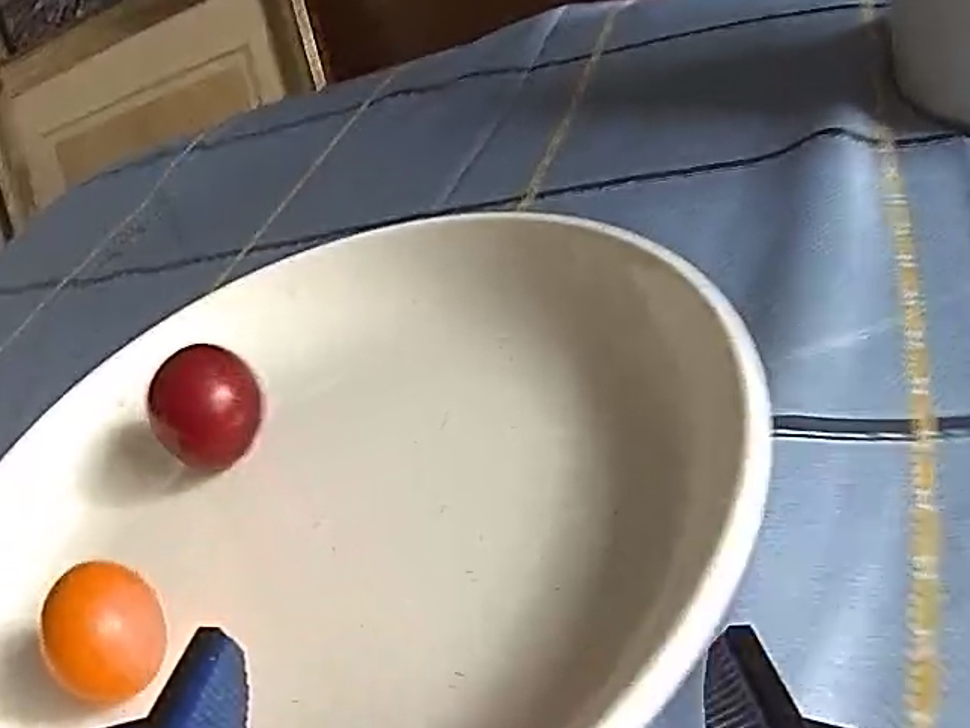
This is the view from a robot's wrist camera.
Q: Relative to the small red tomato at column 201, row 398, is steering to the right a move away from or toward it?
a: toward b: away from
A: b
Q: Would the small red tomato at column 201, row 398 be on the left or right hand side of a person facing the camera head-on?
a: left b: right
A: b
